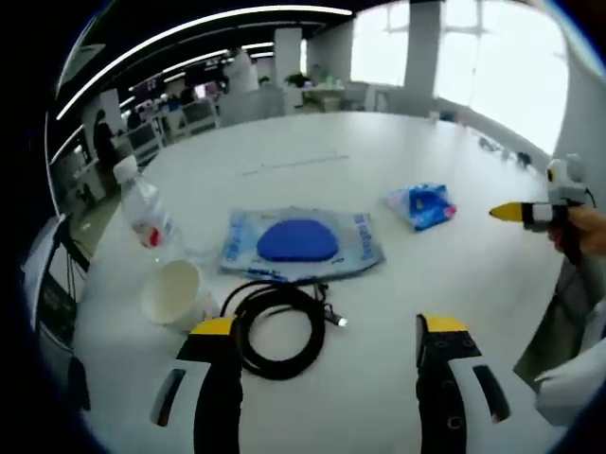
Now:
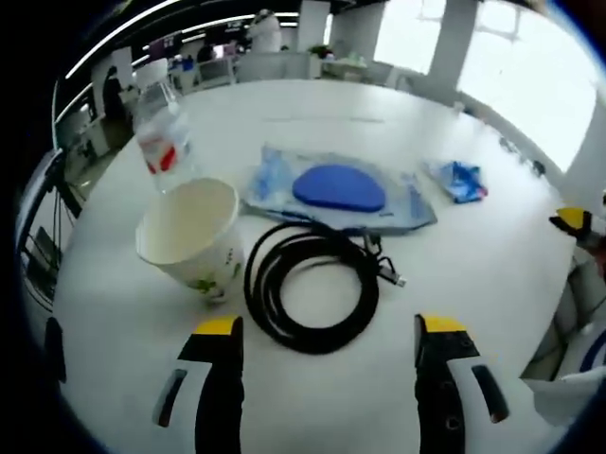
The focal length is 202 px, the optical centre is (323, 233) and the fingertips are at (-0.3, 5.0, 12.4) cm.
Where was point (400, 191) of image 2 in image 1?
[351, 235]
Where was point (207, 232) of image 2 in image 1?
[186, 300]
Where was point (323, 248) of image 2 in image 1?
[279, 298]
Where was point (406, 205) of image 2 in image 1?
[357, 248]
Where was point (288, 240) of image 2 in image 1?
[251, 295]
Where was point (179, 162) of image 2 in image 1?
[163, 238]
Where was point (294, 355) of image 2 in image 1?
[263, 380]
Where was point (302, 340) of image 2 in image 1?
[267, 370]
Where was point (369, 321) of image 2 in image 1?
[317, 354]
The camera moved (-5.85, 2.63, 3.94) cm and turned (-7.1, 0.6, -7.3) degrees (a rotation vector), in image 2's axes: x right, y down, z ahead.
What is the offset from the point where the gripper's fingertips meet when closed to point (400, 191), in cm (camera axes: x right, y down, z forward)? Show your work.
Match in image 1: (351, 235)
Lens distortion: too large to triangulate
Estimated depth ~ 24.1 cm
Right of the camera ~ 9.8 cm
Down from the camera ~ -5.3 cm
Offset = (right, down, depth) - fingertips = (9.8, -5.3, 24.1) - (-0.3, 5.0, 12.4) = (10.1, -10.3, 11.7) cm
Between the fingers? no
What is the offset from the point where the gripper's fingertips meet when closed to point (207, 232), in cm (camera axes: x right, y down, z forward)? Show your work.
Match in image 1: (186, 300)
Lens distortion: too large to triangulate
Estimated depth ~ 13.2 cm
Right of the camera ~ -8.6 cm
Down from the camera ~ -0.1 cm
Offset = (right, down, depth) - fingertips = (-8.6, -0.1, 13.2) - (-0.3, 5.0, 12.4) = (-8.3, -5.1, 0.8) cm
Between the fingers? no
